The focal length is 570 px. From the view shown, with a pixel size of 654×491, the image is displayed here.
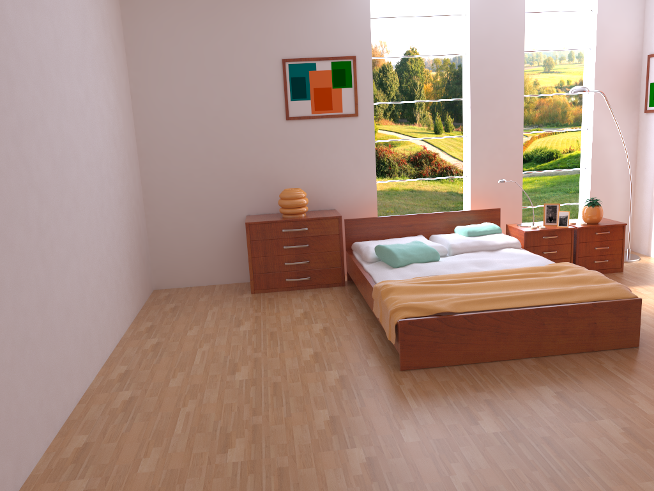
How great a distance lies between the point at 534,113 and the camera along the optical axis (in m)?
7.12

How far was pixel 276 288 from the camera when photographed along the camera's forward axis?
4.86m

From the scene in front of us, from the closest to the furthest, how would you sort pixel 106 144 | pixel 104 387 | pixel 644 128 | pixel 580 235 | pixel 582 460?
pixel 582 460 < pixel 104 387 < pixel 106 144 < pixel 580 235 < pixel 644 128

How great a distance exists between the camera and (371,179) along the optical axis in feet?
17.0

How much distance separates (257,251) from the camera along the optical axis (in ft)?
15.7

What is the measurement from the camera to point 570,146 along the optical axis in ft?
23.3

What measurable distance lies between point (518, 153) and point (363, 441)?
3683 mm

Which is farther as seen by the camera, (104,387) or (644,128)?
(644,128)

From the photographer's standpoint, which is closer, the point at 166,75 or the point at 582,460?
the point at 582,460

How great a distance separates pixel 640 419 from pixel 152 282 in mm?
3980

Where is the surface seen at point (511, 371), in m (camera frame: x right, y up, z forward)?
(1.01, -0.69, 3.08)

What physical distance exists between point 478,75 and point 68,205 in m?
3.68

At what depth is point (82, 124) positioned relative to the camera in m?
3.44

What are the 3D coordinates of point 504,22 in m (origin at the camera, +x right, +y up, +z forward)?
(1.59, 1.99, 5.05)

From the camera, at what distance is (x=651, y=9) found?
5.10 meters

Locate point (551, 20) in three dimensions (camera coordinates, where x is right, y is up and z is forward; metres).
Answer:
(2.72, 2.73, 6.86)

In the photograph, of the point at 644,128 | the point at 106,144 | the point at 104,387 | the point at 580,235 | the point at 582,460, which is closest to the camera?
the point at 582,460

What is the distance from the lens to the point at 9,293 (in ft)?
7.57

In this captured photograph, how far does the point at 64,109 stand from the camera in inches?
124

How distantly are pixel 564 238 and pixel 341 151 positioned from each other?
206 cm

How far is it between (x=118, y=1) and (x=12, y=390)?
3.51 m

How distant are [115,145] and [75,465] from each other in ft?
8.17

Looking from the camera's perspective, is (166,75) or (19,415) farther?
(166,75)
